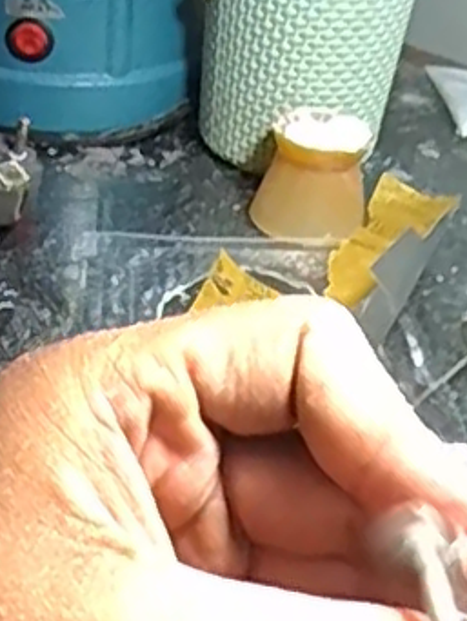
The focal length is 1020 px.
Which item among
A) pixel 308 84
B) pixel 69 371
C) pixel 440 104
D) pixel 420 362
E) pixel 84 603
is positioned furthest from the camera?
pixel 440 104

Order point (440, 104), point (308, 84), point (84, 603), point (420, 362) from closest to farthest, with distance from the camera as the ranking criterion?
point (84, 603)
point (420, 362)
point (308, 84)
point (440, 104)

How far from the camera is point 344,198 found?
438 millimetres

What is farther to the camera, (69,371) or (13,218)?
(13,218)

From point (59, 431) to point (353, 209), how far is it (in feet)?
0.983

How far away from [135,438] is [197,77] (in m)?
0.369

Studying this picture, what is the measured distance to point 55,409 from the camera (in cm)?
15.9

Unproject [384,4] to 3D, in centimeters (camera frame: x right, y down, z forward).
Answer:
(6.6, -13.4, 44.6)

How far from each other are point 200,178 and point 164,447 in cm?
33.3

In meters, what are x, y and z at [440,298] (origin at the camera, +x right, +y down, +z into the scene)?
(0.084, -0.005, 0.428)

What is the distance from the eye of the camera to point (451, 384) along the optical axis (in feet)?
1.265

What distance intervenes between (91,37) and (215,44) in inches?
2.33

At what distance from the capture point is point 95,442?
15.9 centimetres

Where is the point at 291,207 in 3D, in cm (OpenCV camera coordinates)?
(2.5, -4.4, 44.3)

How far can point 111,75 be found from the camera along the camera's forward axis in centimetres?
48.7

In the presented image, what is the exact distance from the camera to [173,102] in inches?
20.12

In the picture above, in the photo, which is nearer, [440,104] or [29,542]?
[29,542]

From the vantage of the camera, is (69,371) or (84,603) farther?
(69,371)

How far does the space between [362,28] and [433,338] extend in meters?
0.143

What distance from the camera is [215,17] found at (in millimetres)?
460

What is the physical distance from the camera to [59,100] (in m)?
0.485

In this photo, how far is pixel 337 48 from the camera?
450mm

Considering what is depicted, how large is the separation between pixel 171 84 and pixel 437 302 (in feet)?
0.580
